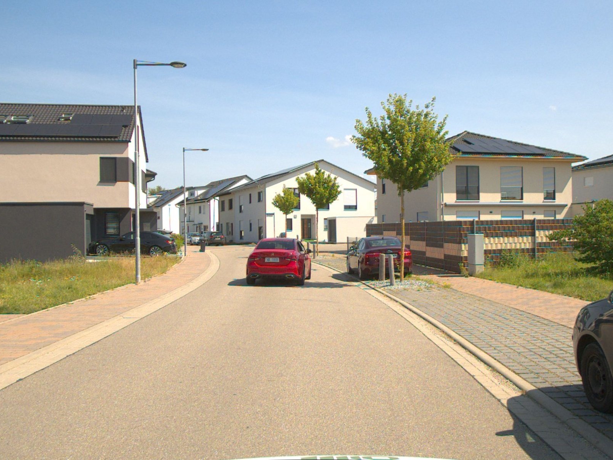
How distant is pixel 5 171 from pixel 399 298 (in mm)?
28024

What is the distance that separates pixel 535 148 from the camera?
4218 cm

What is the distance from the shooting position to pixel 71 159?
3550 centimetres

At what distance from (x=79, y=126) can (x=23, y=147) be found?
11.3 ft

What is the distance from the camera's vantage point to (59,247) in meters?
33.1

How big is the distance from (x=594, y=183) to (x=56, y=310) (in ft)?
156

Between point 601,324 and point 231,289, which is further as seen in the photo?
point 231,289

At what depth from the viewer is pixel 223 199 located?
8008 cm

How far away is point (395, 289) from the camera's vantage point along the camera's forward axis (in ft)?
56.6

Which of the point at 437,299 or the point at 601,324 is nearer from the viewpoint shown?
the point at 601,324

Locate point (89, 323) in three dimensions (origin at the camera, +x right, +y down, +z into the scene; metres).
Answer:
(-3.63, 1.49, 10.42)

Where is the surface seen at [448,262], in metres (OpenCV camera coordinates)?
(5.42, 1.18, 23.48)

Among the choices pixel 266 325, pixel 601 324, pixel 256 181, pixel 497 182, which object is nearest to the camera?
pixel 601 324

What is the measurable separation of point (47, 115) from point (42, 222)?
8.75 m

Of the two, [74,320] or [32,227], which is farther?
[32,227]

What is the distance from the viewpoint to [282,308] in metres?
13.1

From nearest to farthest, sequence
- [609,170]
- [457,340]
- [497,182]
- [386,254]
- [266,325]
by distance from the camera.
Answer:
1. [457,340]
2. [266,325]
3. [386,254]
4. [497,182]
5. [609,170]

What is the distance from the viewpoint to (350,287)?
1902 centimetres

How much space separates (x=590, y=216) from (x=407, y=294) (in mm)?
6602

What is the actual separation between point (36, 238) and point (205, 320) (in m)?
25.1

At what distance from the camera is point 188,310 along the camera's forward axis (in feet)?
40.9

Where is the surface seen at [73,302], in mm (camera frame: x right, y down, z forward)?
(-5029, 1487, 13451)

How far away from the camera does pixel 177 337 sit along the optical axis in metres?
9.26
